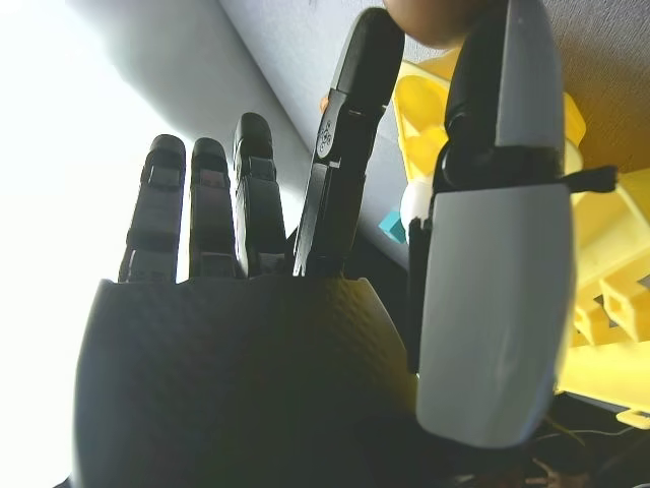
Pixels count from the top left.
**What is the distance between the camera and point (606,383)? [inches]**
Approx. 7.3 inches

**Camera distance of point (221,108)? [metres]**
Approx. 0.368 metres

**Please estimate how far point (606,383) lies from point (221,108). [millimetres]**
Approx. 423 millimetres

